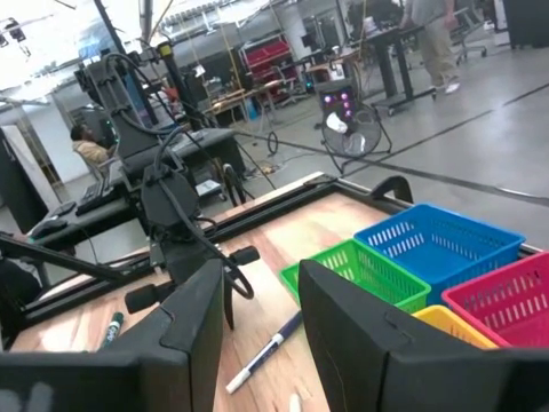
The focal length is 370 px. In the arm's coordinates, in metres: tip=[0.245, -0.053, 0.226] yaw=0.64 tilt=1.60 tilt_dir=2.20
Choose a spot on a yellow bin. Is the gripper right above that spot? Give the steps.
Yellow bin: at (436, 315)
Where the gripper would land: below the picture
Gap right in the picture ~ 0.124 m
Gap up in the picture ~ 0.182 m
Picture right, in the arm's axes = (cos(yaw), sin(yaw)) = (cos(0.64), sin(0.64)) = (0.802, 0.597)
Picture up, in the arm's axes = (-sin(yaw), cos(yaw)) = (-0.597, 0.802)
Move = gap right * picture right + gap up * picture up = 0.124 * (0.802, 0.597) + 0.182 * (-0.597, 0.802) = (-0.009, 0.220) m
New position = tip + move = (0.245, -0.053) + (-0.009, 0.220) = (0.236, 0.167) m
Length of the move = sqrt((-0.009)**2 + 0.220**2) = 0.220 m
Lined up (within 0.02 m)? 0.220 >= 0.02, so no
